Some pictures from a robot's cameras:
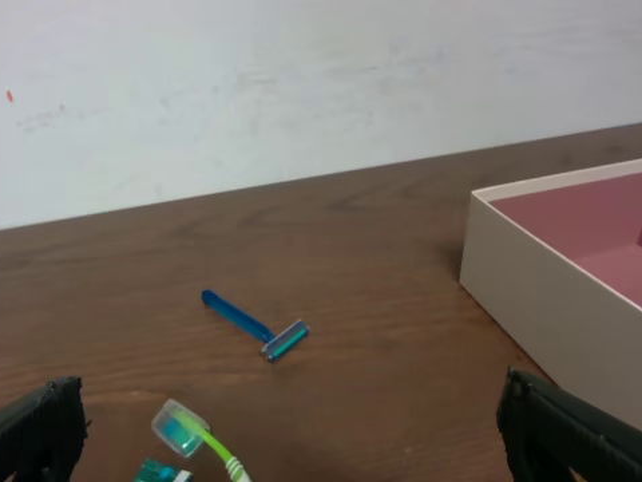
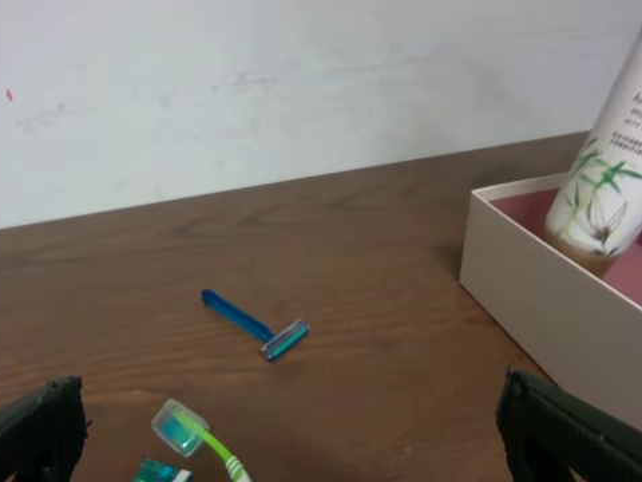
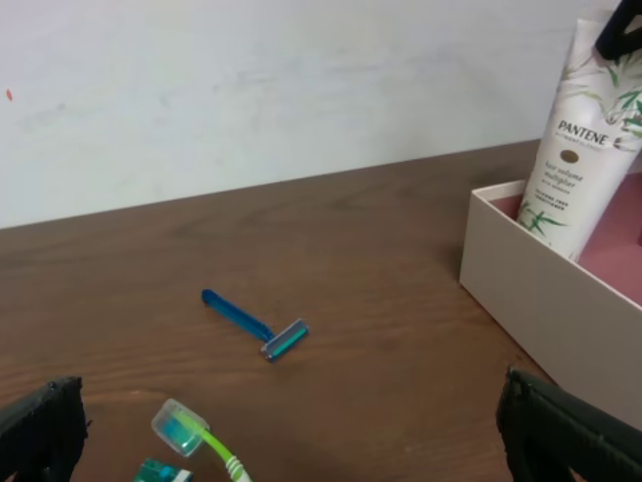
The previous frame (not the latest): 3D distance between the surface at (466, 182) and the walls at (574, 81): 10 inches
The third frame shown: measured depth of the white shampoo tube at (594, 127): 11 inches
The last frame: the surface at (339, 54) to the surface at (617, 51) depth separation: 11 inches
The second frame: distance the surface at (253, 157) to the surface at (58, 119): 10 inches
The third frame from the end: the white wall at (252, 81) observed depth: 21 inches
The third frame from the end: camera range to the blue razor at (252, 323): 14 inches
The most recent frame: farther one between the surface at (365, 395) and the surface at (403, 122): the surface at (403, 122)
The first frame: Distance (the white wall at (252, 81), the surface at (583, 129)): 21 inches
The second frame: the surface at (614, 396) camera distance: 10 inches
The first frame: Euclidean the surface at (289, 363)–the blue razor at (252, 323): 2 inches
